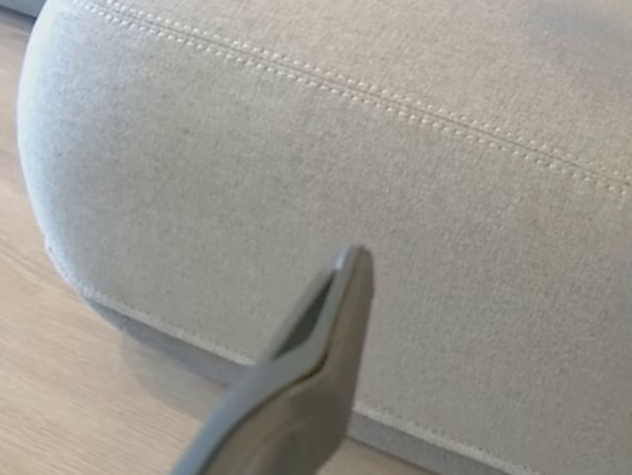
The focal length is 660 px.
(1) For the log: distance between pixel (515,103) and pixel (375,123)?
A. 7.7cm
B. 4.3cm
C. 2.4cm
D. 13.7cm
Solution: A.
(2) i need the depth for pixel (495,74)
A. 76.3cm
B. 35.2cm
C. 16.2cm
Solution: B.
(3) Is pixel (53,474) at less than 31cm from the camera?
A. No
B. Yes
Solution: A.
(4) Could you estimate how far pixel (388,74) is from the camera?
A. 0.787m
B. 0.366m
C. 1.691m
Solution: B.
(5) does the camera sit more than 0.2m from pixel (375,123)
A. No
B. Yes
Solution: B.
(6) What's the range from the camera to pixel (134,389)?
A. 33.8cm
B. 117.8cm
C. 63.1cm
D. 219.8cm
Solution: C.
